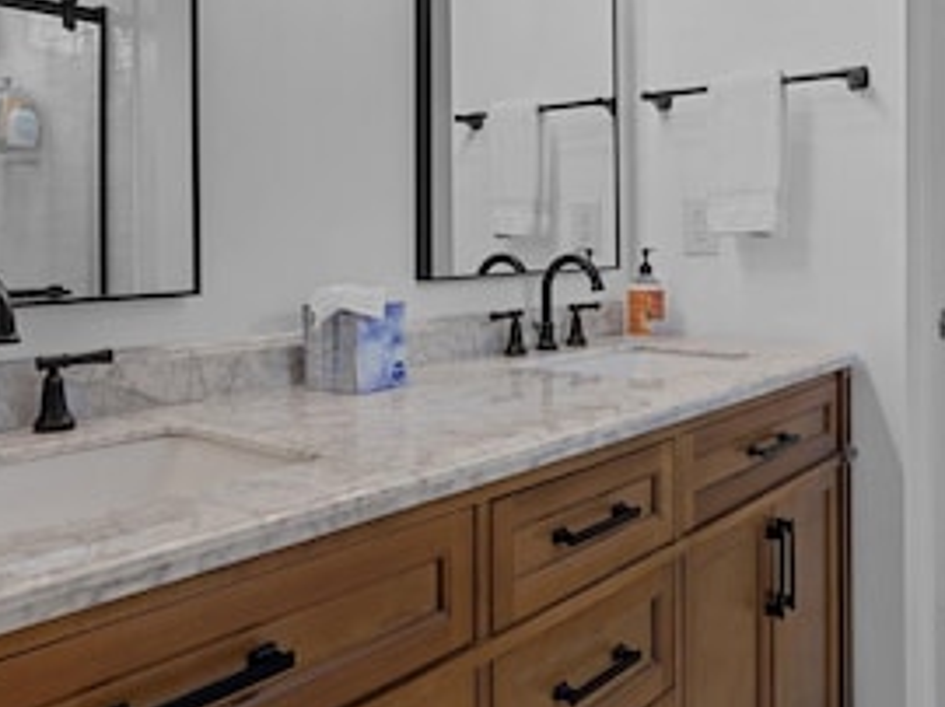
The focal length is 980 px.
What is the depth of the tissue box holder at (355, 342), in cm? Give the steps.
Opposite edges: (303, 347), (406, 347)
True size ≈ 16.2 cm
Apparent size = 406 − 303 = 103 px
Distance = focal length × true size / apparent size = 980 × 16.2 / 103 = 154.1 cm
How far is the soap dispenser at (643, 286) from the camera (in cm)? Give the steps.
Opposite edges: (645, 247), (645, 337)
True size ≈ 20.9 cm
Apparent size = 337 − 247 = 90 px
Distance = focal length × true size / apparent size = 980 × 20.9 / 90 = 227.6 cm
